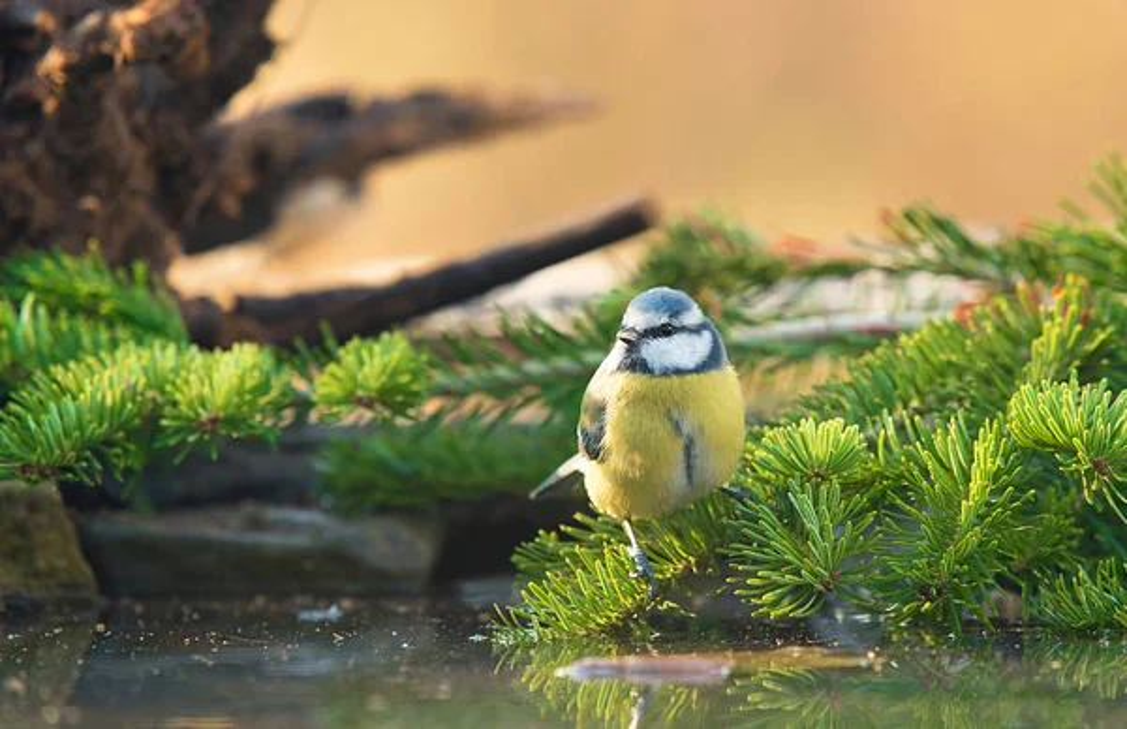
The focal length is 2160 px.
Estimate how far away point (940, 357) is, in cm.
70.5
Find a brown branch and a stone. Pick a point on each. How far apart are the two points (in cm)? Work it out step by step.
Brown branch: pixel (414, 288), depth ≈ 86.1 cm
Stone: pixel (260, 553), depth ≈ 79.8 cm
Gap in the image plane ≈ 11.3 cm
Depth gap = 86.1 - 79.8 = 6.3 cm
Total distance = √(gap in the image plane² + depth gap²) = √(11.3² + 6.3²) = 12.9 cm
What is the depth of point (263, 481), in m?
0.839
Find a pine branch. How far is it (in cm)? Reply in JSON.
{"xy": [442, 461], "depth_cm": 81.6}
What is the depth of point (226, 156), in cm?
89.9
